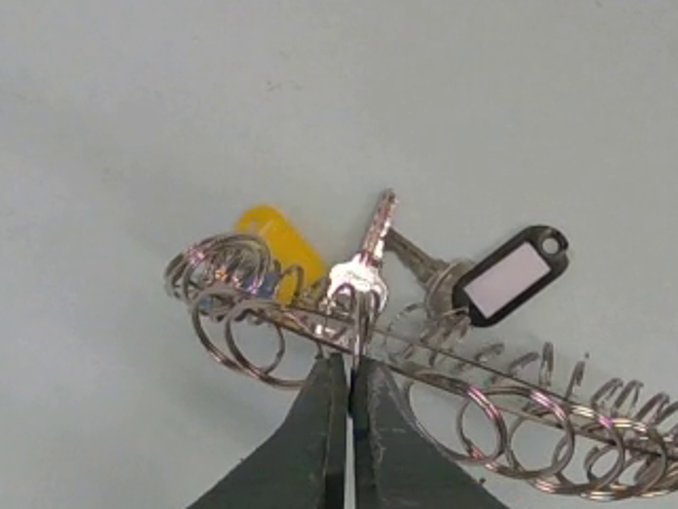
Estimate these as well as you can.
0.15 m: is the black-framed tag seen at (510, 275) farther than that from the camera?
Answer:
Yes
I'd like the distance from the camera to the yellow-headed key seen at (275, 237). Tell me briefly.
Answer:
That's 0.314 m.
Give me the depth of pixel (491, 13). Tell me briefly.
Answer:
0.318 m, roughly.
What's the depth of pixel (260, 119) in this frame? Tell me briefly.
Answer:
Around 0.330 m.
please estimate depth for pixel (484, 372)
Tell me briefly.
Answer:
About 0.301 m.
